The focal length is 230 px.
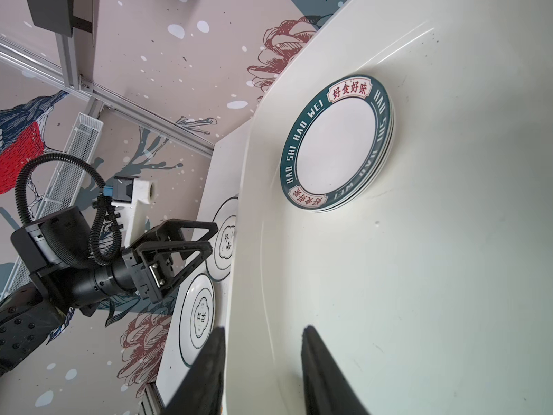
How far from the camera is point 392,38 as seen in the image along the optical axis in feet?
0.987

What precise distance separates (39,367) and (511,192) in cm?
92.3

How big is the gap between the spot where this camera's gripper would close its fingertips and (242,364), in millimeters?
226

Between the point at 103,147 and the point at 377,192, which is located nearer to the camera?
the point at 377,192

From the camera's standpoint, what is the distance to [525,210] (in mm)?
187

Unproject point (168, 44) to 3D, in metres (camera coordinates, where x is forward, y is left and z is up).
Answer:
(0.474, 0.229, 0.322)

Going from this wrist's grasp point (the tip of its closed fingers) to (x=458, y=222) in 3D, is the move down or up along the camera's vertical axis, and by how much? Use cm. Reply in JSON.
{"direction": "up", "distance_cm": 3.7}

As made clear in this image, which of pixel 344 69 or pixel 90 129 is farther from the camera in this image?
pixel 90 129

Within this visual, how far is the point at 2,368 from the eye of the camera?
0.265 m

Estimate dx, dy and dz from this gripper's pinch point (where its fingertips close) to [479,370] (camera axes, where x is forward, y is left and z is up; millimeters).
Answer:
(83, -152, -61)

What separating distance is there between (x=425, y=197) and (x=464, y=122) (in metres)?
0.077

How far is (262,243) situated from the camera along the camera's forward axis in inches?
13.93

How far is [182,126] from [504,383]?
0.834m

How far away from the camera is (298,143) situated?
0.383 meters

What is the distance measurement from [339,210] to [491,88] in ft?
0.593

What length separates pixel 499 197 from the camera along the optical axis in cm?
20.0

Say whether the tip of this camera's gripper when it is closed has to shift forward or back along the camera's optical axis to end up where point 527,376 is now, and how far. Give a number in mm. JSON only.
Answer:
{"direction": "forward", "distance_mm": 66}

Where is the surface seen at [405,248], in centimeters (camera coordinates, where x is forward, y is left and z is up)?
(24.0, -12.7, -3.8)

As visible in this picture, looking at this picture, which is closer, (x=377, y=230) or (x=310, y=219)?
(x=377, y=230)

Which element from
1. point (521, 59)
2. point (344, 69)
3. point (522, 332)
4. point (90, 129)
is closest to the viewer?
point (522, 332)

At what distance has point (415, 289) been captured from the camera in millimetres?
223

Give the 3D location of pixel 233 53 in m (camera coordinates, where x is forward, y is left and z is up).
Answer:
(0.468, 0.088, 0.295)

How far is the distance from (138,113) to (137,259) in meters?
0.599

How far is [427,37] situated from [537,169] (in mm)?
195

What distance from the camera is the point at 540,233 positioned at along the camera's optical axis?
17.8 centimetres

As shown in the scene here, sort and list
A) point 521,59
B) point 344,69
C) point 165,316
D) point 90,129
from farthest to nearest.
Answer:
point 165,316, point 90,129, point 344,69, point 521,59

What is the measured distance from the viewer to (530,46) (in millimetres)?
215
